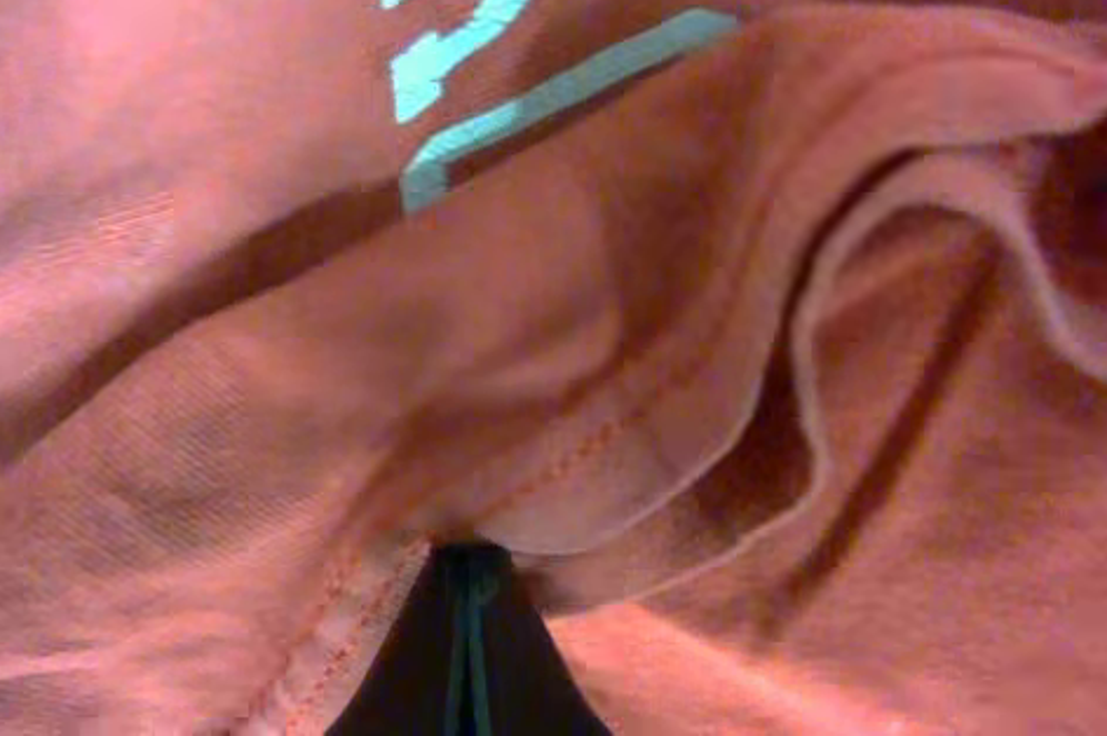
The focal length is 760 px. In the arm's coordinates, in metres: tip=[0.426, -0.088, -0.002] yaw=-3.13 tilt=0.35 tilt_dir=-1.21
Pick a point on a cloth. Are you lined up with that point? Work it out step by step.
Cloth: pixel (772, 357)
Spot straight below the gripper: (476, 564)
Error right in the picture ≈ 0.037 m
Error up in the picture ≈ 0.029 m
Picture right, in the arm's axes = (cos(yaw), sin(yaw)) = (cos(-3.13), sin(-3.13)) = (-1.000, -0.012)
Picture up, in the arm's axes = (-sin(yaw), cos(yaw)) = (0.012, -1.000)
Move = error right × picture right + error up × picture up = 0.037 × (-1.000, -0.012) + 0.029 × (0.012, -1.000) = (-0.037, -0.029) m
Target = tip + move = (0.426, -0.088) + (-0.037, -0.029) = (0.389, -0.117) m
Distance to move = √((-0.037)² + (-0.029)²) = 0.047 m
Lined up (within 0.02 m)? 0.047 ≥ 0.02, so no
